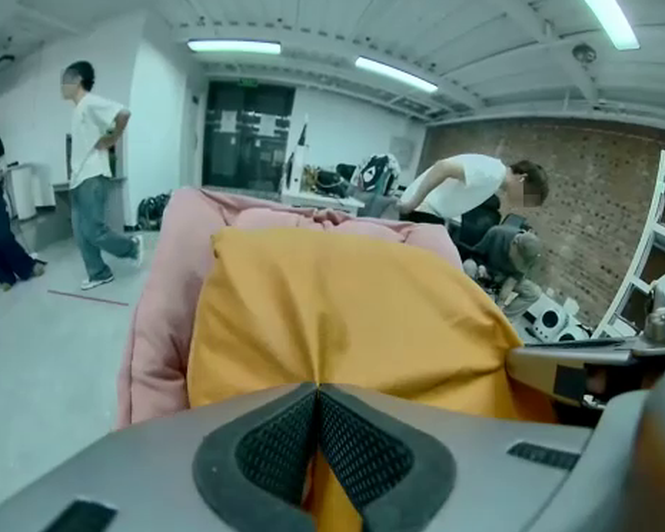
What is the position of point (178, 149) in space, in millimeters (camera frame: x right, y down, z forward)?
(-2438, -1927, 2773)

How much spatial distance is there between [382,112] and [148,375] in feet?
17.907

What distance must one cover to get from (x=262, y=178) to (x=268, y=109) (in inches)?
55.53

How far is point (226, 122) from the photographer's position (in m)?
3.608

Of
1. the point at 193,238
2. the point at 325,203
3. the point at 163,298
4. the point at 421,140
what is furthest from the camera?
the point at 421,140

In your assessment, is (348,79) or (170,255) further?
(348,79)

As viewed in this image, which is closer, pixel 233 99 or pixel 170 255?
pixel 170 255

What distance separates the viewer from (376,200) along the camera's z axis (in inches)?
69.57

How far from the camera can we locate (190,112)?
9.492 ft

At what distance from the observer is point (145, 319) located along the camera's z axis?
233mm

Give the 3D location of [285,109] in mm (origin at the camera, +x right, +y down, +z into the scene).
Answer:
(-892, -3164, 3774)

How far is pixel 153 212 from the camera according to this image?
218.1cm

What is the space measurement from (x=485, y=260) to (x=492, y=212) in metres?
0.713

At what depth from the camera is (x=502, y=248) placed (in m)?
1.467

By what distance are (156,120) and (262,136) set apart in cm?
214.7

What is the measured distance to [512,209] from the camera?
8.483 ft

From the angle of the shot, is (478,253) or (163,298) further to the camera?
(478,253)

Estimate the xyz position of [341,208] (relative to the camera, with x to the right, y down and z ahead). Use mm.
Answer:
(66, -428, 1574)

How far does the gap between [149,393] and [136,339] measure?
76 mm

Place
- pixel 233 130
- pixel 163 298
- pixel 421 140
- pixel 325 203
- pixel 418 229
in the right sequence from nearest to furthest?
1. pixel 163 298
2. pixel 418 229
3. pixel 325 203
4. pixel 233 130
5. pixel 421 140

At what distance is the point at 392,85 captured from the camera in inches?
126.05

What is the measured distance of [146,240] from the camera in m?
1.964

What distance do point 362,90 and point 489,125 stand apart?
7.986 ft
